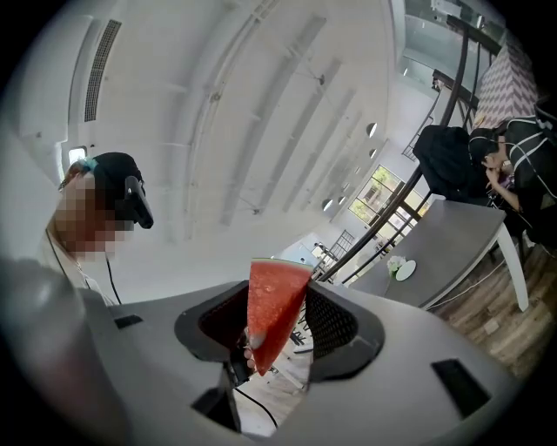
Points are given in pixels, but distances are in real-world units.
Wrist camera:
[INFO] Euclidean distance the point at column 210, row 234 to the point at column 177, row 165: 2.0 metres
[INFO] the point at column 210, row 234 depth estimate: 3.2 metres
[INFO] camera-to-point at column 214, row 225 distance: 3.2 metres
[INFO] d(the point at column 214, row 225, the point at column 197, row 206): 0.9 metres
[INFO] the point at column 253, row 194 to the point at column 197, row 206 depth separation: 1.2 metres
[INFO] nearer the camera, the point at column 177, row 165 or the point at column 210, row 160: The point at column 177, row 165
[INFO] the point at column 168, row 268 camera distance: 2.4 metres
